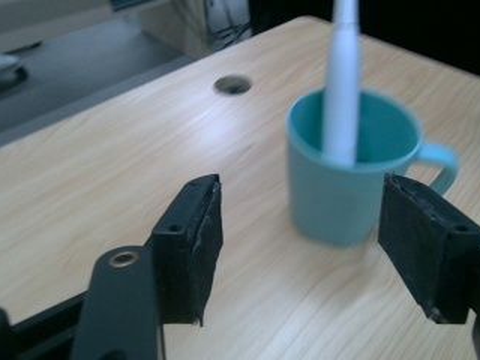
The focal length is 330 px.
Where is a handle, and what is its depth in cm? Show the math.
Position in the image: (435, 153)
Edges: (427, 143), (451, 183)
Size in pixels = sqrt((451 - 427)^2 + (183 - 143)^2) = 47 px
True size ≈ 3.5 cm
Distance = focal length * true size / size in pixels = 330 * 3.5 / 47 = 24.6 cm
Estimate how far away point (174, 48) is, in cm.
177.0
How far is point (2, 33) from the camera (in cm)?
103.0
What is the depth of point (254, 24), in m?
1.42
